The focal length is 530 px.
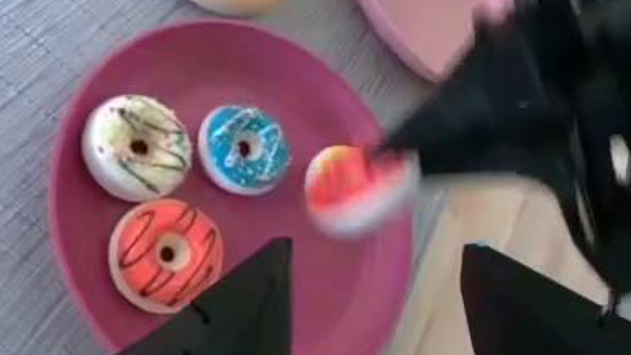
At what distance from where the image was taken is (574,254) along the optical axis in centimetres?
46.7

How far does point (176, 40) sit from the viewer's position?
0.269m

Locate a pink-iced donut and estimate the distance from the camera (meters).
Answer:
(358, 187), 0.225 meters

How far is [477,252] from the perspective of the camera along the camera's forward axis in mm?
99

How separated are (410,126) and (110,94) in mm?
137

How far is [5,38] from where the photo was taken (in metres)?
0.242

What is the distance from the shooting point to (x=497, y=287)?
0.088 meters

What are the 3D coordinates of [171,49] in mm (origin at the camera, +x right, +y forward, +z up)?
(-72, 269, 64)

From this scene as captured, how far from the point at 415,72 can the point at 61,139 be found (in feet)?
0.872

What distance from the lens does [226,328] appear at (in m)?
0.069

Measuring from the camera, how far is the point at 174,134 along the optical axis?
9.95 inches

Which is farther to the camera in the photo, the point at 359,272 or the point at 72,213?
the point at 359,272

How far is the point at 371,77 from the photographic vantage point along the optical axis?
37.6 centimetres

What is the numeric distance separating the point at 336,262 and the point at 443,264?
0.097 m

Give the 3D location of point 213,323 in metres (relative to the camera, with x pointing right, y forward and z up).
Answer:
(-0.013, 0.070, -0.019)

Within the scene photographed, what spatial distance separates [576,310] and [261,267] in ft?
0.161

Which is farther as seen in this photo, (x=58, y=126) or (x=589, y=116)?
(x=58, y=126)

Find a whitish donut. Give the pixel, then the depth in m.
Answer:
[136,146], 0.247 m

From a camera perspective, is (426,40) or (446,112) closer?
(446,112)
